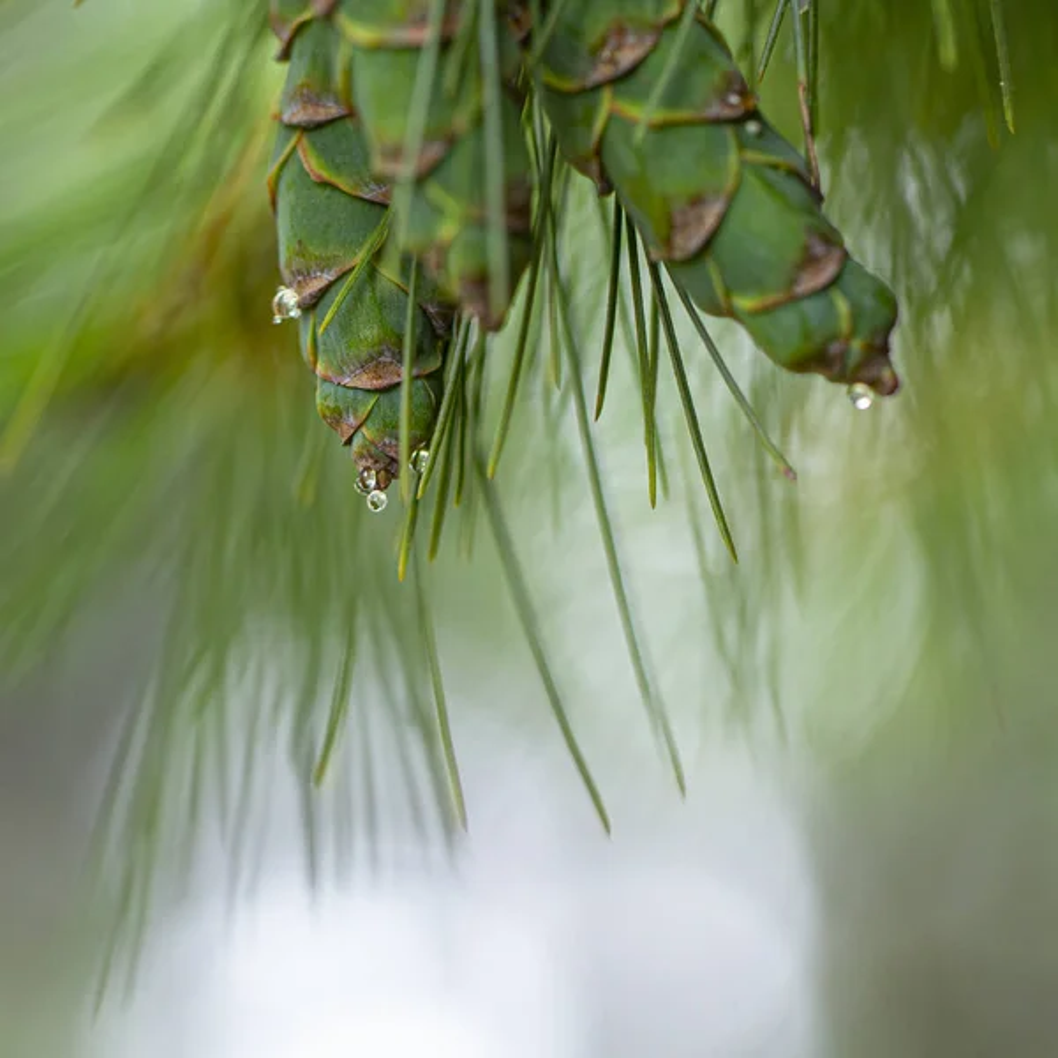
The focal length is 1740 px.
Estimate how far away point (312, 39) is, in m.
0.177
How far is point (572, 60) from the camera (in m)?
0.166
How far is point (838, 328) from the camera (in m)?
0.162
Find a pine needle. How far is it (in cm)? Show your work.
Pixel: (607, 533)
Edge pixels: (554, 231), (681, 792)
Size in pixels = √((681 - 554)² + (792 - 231)²) = 575 px
Real size ≈ 7.0 cm
Distance from the camera = focal length · real size / size in pixels = 1740 · 7.0 / 575 = 21.2 cm
